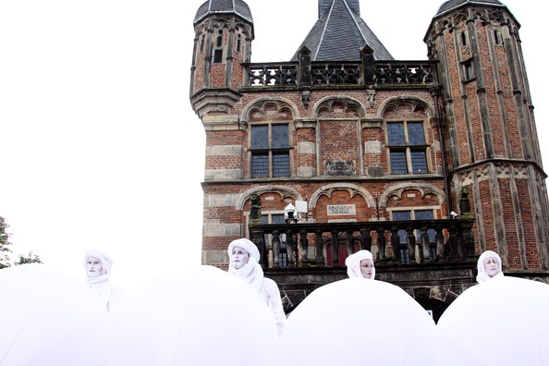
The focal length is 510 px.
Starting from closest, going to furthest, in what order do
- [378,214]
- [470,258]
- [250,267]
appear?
[250,267], [470,258], [378,214]

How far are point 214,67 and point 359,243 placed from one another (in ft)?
24.3

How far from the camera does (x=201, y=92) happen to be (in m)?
15.1

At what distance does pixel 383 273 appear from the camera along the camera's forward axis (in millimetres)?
10784

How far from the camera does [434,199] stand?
14010mm

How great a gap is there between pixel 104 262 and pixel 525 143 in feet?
39.7

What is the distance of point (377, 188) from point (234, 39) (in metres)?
6.40

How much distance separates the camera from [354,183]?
14230mm

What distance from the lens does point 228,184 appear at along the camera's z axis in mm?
14358

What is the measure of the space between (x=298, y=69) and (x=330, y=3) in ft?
26.0

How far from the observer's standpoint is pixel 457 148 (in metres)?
14.1

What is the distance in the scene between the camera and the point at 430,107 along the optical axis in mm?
14972

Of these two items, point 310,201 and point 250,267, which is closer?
point 250,267

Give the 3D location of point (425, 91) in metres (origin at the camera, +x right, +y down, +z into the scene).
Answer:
(4.62, -2.82, 15.23)

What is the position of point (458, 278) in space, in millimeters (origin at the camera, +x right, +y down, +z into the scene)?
(3934, 2041, 10562)

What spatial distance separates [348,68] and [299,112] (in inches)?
87.2

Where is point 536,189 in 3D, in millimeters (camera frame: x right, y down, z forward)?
(6899, 178, 12863)

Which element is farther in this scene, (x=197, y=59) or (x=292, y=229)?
(x=197, y=59)

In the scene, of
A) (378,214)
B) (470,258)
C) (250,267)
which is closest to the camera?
(250,267)

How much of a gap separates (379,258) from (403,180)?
386cm

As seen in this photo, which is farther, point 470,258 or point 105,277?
point 470,258

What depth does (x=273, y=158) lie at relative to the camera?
14.9 meters

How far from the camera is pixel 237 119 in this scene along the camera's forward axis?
15.1 metres
